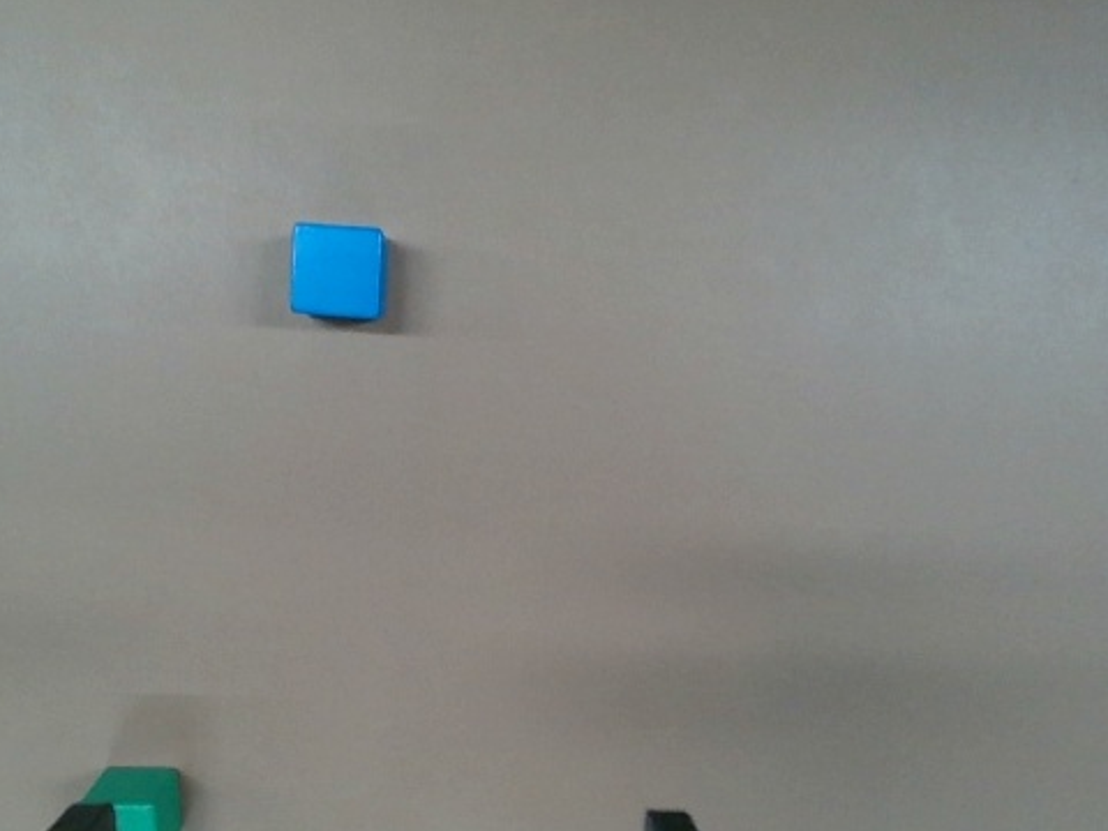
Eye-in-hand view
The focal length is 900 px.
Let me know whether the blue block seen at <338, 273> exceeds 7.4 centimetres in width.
No
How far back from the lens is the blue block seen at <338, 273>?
49.2 centimetres.
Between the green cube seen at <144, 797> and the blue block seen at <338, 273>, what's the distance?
They're about 34.9 centimetres apart.
